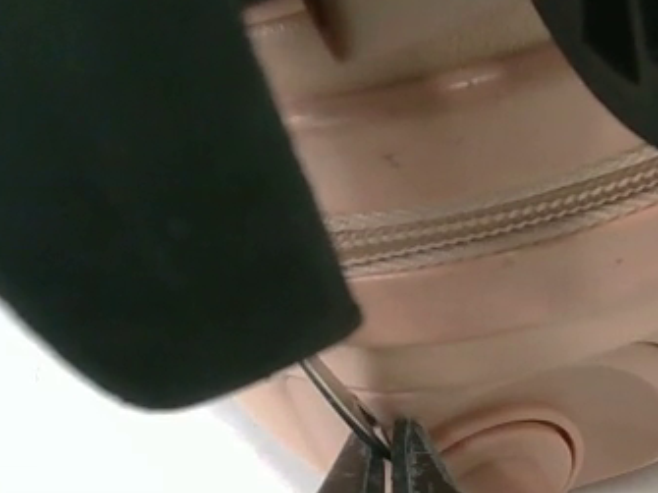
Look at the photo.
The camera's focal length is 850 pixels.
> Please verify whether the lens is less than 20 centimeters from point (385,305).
yes
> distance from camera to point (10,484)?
approx. 25 centimeters
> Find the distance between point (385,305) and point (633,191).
approx. 4 centimeters
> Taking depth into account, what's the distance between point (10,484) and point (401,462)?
approx. 18 centimeters
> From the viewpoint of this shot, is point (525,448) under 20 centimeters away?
yes
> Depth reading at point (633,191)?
approx. 11 centimeters
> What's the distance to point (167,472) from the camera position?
approx. 24 centimeters
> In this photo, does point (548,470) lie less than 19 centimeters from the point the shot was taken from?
yes
